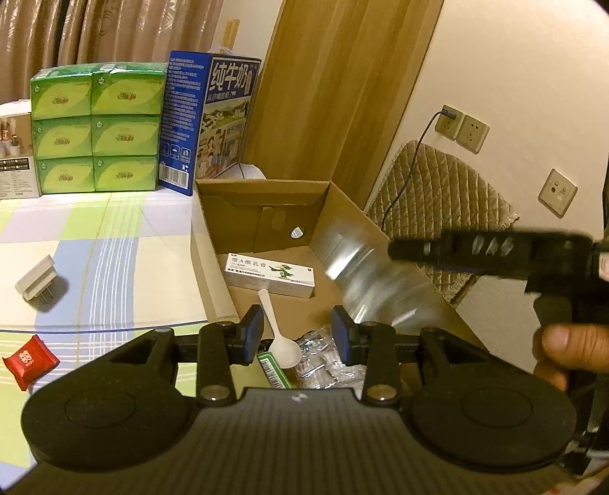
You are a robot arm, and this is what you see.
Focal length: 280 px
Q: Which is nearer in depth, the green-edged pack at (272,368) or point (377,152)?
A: Going with the green-edged pack at (272,368).
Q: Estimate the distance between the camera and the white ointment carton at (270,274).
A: I'd estimate 15.4 inches.
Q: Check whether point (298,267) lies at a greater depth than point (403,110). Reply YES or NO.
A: NO
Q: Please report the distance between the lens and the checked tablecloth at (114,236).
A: Its depth is about 15.5 inches.
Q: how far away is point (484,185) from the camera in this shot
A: It's 23.6 inches away.
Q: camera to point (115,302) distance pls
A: Close to 12.1 inches.
